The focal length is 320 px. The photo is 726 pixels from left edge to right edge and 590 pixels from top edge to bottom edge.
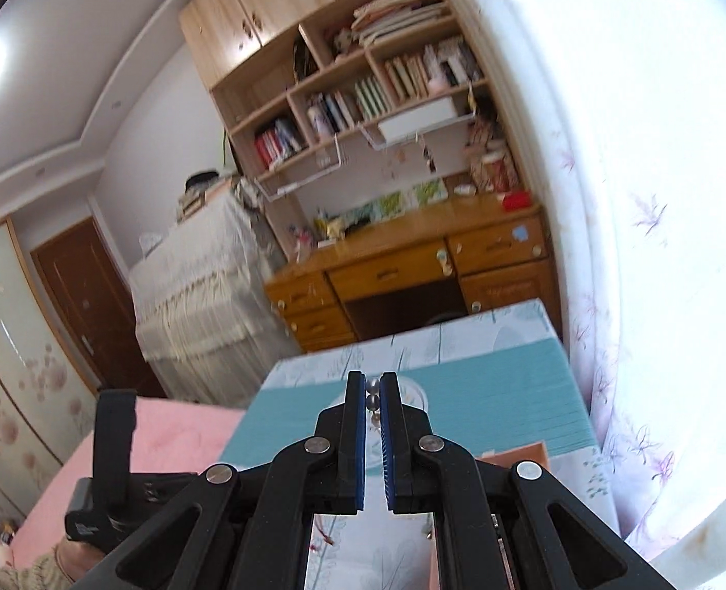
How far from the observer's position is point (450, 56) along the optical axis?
98.1cm

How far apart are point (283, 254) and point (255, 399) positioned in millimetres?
1046

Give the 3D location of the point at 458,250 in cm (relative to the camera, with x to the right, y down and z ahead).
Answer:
(32.7, -15.4, 104.0)

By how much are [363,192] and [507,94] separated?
3.144 ft

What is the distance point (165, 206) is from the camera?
2034 millimetres

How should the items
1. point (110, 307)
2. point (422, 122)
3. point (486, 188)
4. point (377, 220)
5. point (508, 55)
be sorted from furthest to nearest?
1. point (110, 307)
2. point (377, 220)
3. point (486, 188)
4. point (422, 122)
5. point (508, 55)

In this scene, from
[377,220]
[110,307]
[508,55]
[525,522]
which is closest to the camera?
[525,522]

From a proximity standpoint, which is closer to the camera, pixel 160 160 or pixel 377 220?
pixel 377 220

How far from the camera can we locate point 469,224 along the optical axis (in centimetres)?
98.7

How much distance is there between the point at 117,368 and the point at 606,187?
3757 mm

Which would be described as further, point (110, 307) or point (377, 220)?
point (110, 307)

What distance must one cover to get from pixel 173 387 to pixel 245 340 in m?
1.20

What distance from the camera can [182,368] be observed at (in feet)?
6.07

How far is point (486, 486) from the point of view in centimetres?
6.0

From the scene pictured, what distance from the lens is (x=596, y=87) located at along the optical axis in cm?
27.6

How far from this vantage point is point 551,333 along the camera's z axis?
1.609 feet

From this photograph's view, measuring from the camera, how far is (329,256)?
1361 millimetres

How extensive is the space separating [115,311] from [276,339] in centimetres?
245.1

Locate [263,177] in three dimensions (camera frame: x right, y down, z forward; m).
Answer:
(-0.483, -0.574, 1.401)

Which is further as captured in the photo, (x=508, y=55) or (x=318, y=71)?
(x=318, y=71)

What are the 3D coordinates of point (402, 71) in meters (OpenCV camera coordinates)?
(0.160, -0.954, 1.087)

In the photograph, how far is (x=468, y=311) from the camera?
1138mm

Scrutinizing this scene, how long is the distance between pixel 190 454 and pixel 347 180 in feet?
4.74
